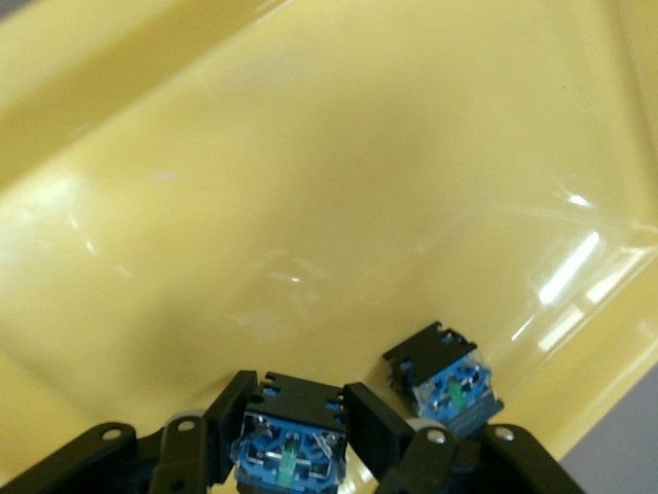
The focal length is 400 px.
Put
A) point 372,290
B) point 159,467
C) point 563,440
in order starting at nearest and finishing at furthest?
point 159,467
point 372,290
point 563,440

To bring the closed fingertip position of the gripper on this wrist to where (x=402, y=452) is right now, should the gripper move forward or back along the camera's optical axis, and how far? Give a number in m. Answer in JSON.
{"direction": "back", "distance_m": 0.058}

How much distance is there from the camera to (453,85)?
168mm

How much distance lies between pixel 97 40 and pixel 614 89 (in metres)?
0.228

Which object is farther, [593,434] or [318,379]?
[593,434]

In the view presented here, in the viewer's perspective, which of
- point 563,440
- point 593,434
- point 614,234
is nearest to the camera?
point 563,440

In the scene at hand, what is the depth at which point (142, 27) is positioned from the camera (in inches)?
4.56

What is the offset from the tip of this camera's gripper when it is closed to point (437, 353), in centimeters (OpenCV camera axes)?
(5.7, -1.4, 1.1)

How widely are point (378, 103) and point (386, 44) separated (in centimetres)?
2.2

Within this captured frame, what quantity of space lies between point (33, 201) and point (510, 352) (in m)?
0.224

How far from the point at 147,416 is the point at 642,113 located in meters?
0.278

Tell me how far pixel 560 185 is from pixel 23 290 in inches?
9.24

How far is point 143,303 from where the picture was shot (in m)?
0.145

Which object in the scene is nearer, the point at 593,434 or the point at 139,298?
the point at 139,298

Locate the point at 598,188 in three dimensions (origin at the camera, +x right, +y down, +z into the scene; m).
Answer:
(0.143, -0.032, 0.211)

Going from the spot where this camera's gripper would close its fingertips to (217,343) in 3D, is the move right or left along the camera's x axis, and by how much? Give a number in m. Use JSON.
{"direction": "left", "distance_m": 0.035}

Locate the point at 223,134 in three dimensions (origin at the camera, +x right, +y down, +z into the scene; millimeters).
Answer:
(-38, -41, 142)

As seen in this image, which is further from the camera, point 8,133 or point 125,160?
point 125,160

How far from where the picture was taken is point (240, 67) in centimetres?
13.8

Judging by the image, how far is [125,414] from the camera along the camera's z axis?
0.496ft

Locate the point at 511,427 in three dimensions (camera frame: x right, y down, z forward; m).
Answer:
(0.050, 0.049, 0.109)

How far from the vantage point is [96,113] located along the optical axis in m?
0.121

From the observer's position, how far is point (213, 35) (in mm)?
129

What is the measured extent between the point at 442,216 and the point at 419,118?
44 mm

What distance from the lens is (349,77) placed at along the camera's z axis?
152 millimetres

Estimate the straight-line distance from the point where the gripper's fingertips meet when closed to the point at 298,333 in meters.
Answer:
0.024

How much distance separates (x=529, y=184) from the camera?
19.4 centimetres
